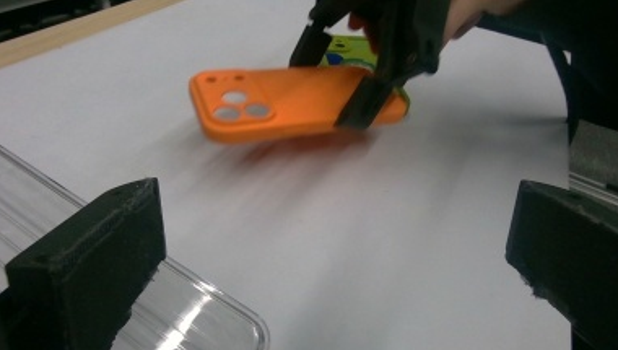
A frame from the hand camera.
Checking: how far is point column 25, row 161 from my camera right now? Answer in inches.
10.0 inches
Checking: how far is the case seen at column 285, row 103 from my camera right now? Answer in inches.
9.6 inches
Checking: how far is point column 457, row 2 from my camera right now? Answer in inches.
9.5 inches
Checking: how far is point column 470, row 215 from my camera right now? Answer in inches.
10.6 inches
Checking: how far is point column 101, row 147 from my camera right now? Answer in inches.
10.7 inches
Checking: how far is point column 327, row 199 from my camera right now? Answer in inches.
10.3 inches
